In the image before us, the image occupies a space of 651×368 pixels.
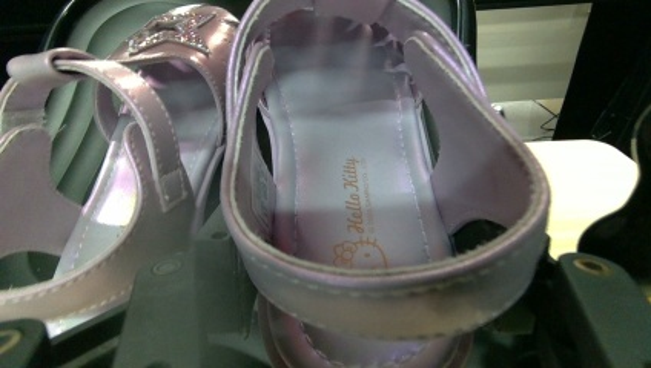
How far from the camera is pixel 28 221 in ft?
0.389

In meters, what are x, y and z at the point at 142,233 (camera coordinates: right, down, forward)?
(-0.054, 0.015, 0.097)

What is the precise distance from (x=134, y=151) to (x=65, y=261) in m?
0.062

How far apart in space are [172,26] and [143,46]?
0.018 m

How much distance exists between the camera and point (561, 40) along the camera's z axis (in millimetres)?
1532

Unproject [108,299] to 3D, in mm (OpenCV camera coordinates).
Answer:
(-52, 28, 80)

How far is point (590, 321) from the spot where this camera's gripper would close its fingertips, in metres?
0.070

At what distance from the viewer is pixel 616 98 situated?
113.0 cm

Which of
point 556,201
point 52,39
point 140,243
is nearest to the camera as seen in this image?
point 140,243

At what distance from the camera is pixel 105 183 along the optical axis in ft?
0.486

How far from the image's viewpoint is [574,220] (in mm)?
318

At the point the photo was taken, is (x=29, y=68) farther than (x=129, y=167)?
No

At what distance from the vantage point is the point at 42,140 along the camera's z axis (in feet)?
0.396

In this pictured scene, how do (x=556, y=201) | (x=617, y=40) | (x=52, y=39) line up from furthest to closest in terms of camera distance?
1. (x=617, y=40)
2. (x=556, y=201)
3. (x=52, y=39)

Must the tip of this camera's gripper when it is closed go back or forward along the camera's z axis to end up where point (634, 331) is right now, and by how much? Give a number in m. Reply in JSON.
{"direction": "back", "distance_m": 0.062}

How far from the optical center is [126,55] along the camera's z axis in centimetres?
15.5

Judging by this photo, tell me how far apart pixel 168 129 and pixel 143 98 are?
0.011 m

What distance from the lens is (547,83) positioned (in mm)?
1641

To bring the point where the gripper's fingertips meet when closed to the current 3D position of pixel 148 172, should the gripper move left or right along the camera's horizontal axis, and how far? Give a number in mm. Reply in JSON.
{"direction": "left", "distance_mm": 63}

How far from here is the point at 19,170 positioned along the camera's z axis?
11.4cm

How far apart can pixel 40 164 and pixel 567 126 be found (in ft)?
4.856

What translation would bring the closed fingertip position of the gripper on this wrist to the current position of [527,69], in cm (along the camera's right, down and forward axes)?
(98.4, -56.6, 151.3)

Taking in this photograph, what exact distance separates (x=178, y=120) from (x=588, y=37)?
1302 millimetres

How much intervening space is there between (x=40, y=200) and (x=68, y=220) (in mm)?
14

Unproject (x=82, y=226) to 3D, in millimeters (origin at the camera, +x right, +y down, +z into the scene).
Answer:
(-99, 17, 136)

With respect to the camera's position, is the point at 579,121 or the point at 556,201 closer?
the point at 556,201
